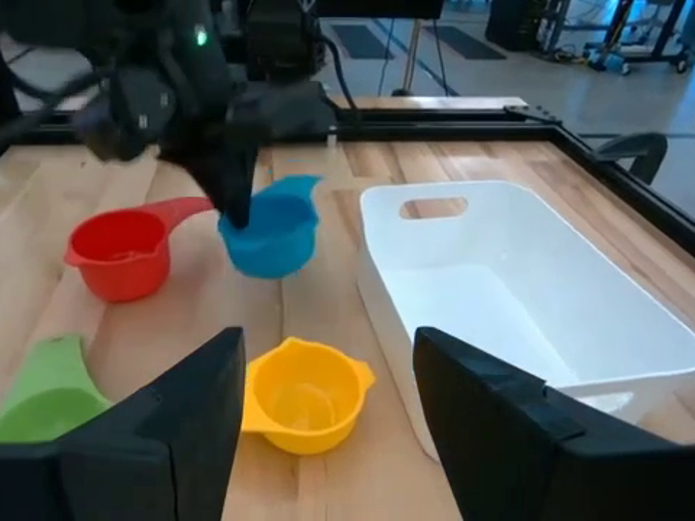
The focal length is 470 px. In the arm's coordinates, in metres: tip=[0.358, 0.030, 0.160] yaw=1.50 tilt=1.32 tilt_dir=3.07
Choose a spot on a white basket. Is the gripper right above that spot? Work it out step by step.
White basket: at (490, 274)
Where the gripper would land: below the image
Offset right in the image ≈ 0.166 m
Offset up in the image ≈ 0.255 m
Image right, in the arm's axes = (cos(yaw), sin(yaw)) = (cos(1.50), sin(1.50)) = (0.071, 0.997)
Image up, in the arm's axes = (-sin(yaw), cos(yaw)) = (-0.997, 0.071)
Move = offset right × image right + offset up × image up = 0.166 × (0.071, 0.997) + 0.255 × (-0.997, 0.071) = (-0.242, 0.184) m
New position = tip + move = (0.358, 0.030) + (-0.242, 0.184) = (0.116, 0.214) m
Distance to move = √((-0.242)² + 0.184²) = 0.304 m
Lined up (within 0.02 m)? 0.304 ≥ 0.02, so no
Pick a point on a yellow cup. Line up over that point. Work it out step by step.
Yellow cup: at (306, 385)
Where the gripper would land: below the image
Offset right in the image ≈ 0.001 m
Offset up in the image ≈ 0.124 m
Image right, in the arm's axes = (cos(yaw), sin(yaw)) = (cos(1.50), sin(1.50)) = (0.071, 0.997)
Image up, in the arm's axes = (-sin(yaw), cos(yaw)) = (-0.997, 0.071)
Move = offset right × image right + offset up × image up = 0.001 × (0.071, 0.997) + 0.124 × (-0.997, 0.071) = (-0.124, 0.010) m
New position = tip + move = (0.358, 0.030) + (-0.124, 0.010) = (0.234, 0.040) m
Distance to move = √((-0.124)² + 0.010²) = 0.124 m
Lined up before the move (within 0.02 m)? 0.124 ≥ 0.02, so no
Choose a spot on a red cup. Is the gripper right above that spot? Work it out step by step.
Red cup: at (119, 246)
Where the gripper would land: below the image
Offset right in the image ≈ -0.157 m
Offset up in the image ≈ 0.260 m
Image right, in the arm's axes = (cos(yaw), sin(yaw)) = (cos(1.50), sin(1.50)) = (0.071, 0.997)
Image up, in the arm's axes = (-sin(yaw), cos(yaw)) = (-0.997, 0.071)
Move = offset right × image right + offset up × image up = -0.157 × (0.071, 0.997) + 0.260 × (-0.997, 0.071) = (-0.270, -0.138) m
New position = tip + move = (0.358, 0.030) + (-0.270, -0.138) = (0.088, -0.108) m
Distance to move = √((-0.270)² + (-0.138)²) = 0.303 m
Lined up (within 0.02 m)? 0.303 ≥ 0.02, so no
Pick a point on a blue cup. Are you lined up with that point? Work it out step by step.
Blue cup: at (271, 248)
Where the gripper would land: below the image
Offset right in the image ≈ -0.024 m
Offset up in the image ≈ 0.204 m
Image right, in the arm's axes = (cos(yaw), sin(yaw)) = (cos(1.50), sin(1.50)) = (0.071, 0.997)
Image up, in the arm's axes = (-sin(yaw), cos(yaw)) = (-0.997, 0.071)
Move = offset right × image right + offset up × image up = -0.024 × (0.071, 0.997) + 0.204 × (-0.997, 0.071) = (-0.205, -0.009) m
New position = tip + move = (0.358, 0.030) + (-0.205, -0.009) = (0.153, 0.021) m
Distance to move = √((-0.205)² + (-0.009)²) = 0.205 m
Lined up (within 0.02 m)? 0.205 ≥ 0.02, so no
